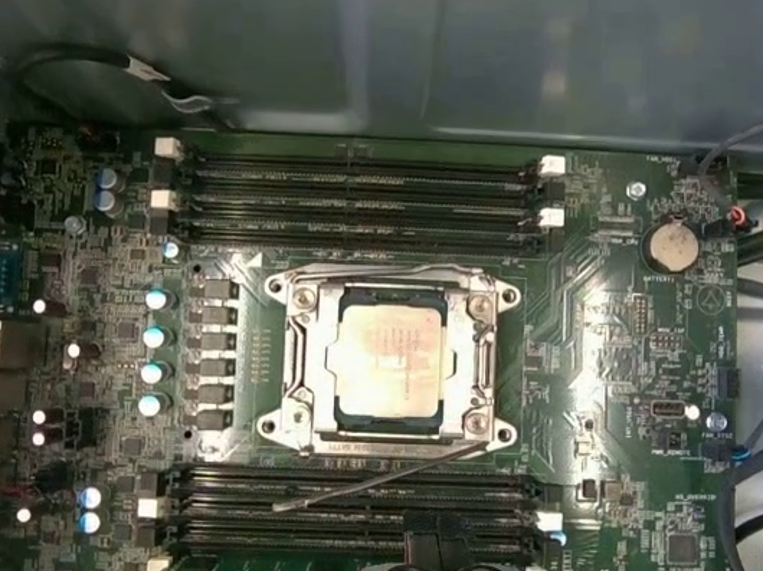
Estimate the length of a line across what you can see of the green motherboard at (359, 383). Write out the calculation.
Actual size ≈ 28.6 cm
Edges: (31, 390), (736, 375)
Size in the image = √((736 - 31)² + (390 - 375)²) = 705 px
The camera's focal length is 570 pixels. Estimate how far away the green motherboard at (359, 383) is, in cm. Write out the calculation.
Depth = focal length · actual size / size in the image = 570 · 28.6 / 705 = 23.1 cm
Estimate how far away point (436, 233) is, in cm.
23.4
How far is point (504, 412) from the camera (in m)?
0.233
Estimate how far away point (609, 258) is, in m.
0.238
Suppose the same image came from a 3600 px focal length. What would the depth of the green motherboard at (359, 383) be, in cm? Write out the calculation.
Depth = focal length · actual size / size in the image = 3600 · 28.6 / 705 = 146.0 cm
